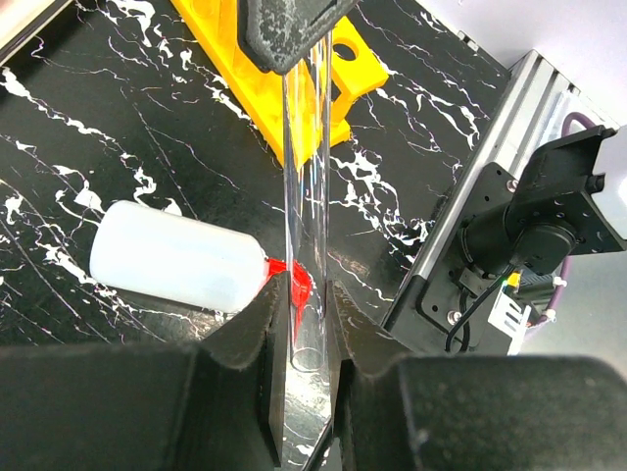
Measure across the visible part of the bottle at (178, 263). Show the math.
Actual size ≈ 5.5 cm
Edges: (169, 298), (191, 220)
Apparent size = √((191 - 169)² + (298 - 220)²) = 81 px
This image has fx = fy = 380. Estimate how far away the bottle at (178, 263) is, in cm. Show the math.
Depth = focal length × actual size / apparent size = 380 × 5.5 / 81 = 25.8 cm
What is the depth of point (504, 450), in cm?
3.0
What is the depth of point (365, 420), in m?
0.06
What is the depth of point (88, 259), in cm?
28.1
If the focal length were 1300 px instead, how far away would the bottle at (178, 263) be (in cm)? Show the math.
Depth = focal length × actual size / apparent size = 1300 × 5.5 / 81 = 88.3 cm
